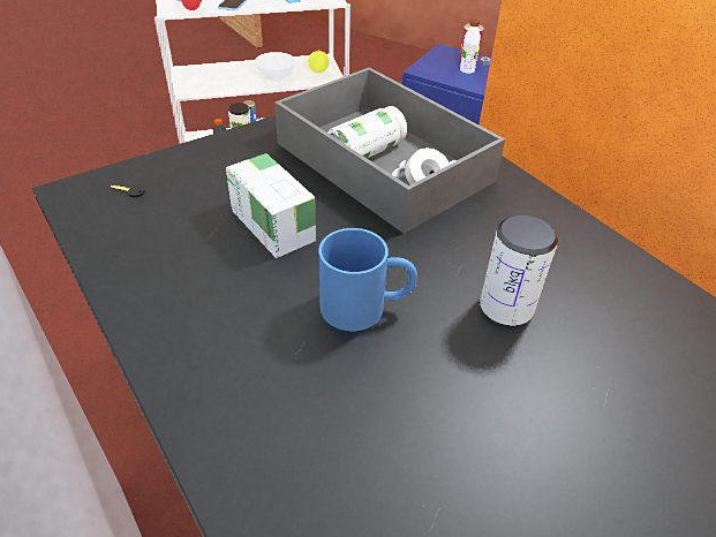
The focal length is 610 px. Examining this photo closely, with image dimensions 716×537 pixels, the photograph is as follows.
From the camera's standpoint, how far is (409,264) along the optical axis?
69.0 cm

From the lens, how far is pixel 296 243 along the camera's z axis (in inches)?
31.90

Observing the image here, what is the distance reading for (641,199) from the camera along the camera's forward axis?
114.7cm

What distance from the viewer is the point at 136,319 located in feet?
2.357

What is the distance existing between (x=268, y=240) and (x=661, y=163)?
73.3 centimetres

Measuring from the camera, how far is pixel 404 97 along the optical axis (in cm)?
101.2

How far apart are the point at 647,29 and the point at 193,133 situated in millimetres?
2009

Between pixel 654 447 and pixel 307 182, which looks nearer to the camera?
pixel 654 447

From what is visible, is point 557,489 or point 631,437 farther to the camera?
point 631,437

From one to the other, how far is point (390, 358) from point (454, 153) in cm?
42.7

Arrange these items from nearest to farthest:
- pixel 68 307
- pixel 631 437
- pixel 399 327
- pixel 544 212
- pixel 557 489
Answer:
pixel 557 489
pixel 631 437
pixel 399 327
pixel 544 212
pixel 68 307

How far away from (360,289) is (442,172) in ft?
0.814

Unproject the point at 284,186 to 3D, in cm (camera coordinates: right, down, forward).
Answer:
(-9.6, -10.8, 79.5)

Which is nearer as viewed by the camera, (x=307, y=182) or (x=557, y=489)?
(x=557, y=489)

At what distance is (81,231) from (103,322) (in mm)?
183

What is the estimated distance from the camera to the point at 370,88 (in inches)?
41.99

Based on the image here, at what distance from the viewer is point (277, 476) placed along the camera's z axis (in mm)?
580

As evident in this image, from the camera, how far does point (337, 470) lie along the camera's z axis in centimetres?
58.6

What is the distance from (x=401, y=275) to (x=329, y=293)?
13.5 cm

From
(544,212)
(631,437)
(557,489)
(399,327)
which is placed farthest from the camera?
(544,212)

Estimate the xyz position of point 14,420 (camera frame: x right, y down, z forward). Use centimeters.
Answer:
(-17.9, 7.9, 31.7)

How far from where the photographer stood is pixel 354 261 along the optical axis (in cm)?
73.8

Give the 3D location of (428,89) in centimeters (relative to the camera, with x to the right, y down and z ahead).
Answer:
(23.6, -60.2, 204.4)
